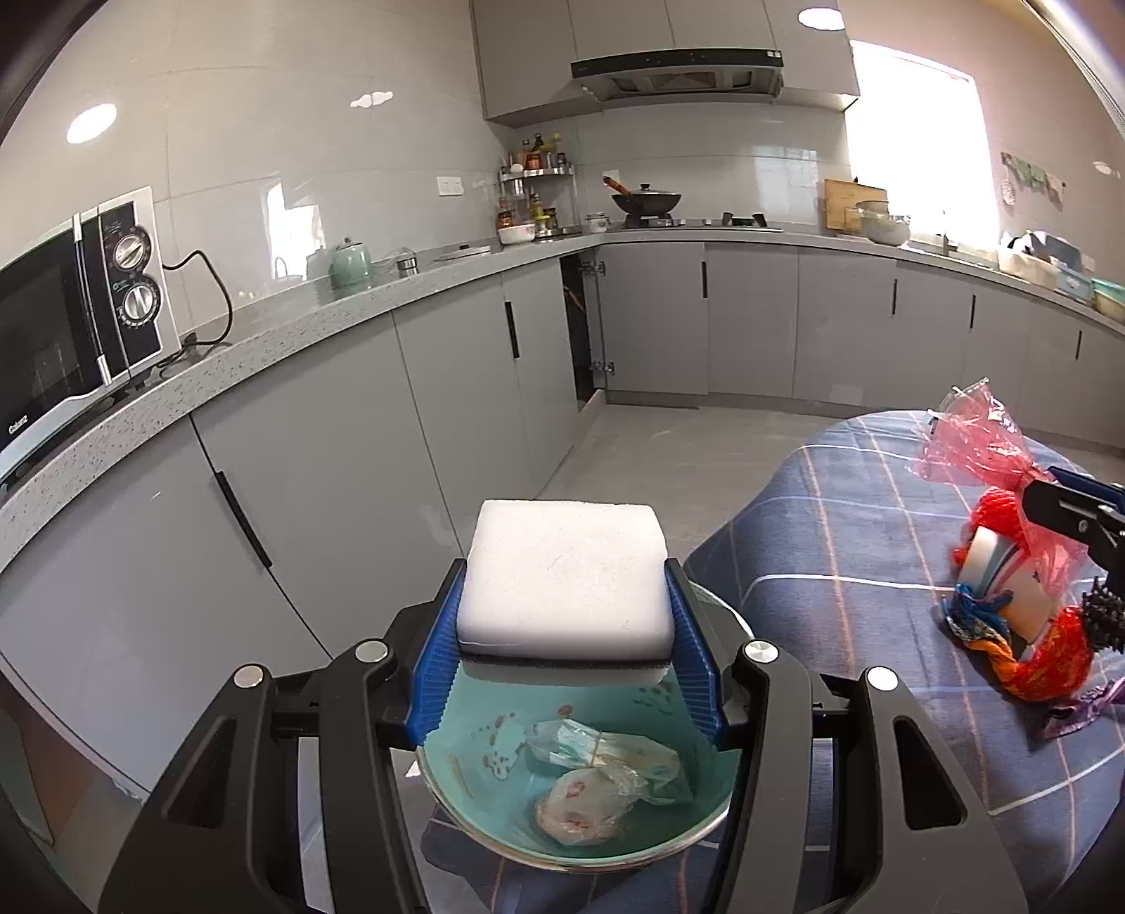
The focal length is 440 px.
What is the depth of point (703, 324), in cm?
165.2
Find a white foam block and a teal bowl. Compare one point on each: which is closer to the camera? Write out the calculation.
White foam block: at (563, 574), depth ≈ 11.0 cm
Teal bowl: at (493, 830), depth ≈ 17.3 cm
Comparison: 11.0 < 17.3
Answer: white foam block
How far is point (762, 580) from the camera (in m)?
0.269
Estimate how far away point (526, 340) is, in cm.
113.9
